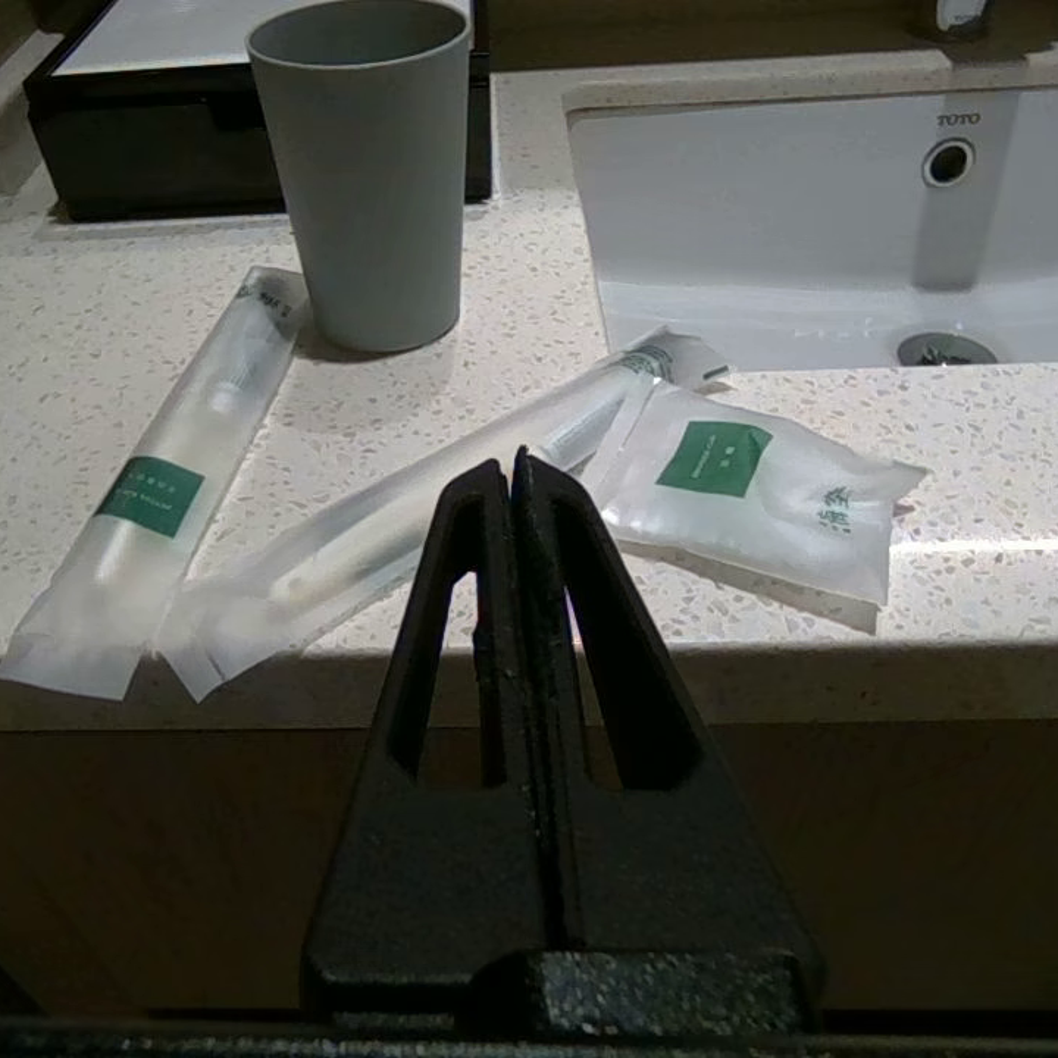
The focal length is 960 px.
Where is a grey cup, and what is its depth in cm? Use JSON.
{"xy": [368, 163], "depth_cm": 31.3}
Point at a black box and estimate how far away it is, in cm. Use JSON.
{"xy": [152, 118], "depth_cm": 43.4}
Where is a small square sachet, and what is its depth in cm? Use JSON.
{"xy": [754, 492], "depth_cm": 27.6}
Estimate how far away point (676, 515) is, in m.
0.28
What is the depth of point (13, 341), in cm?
39.9
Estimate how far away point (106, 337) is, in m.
0.40
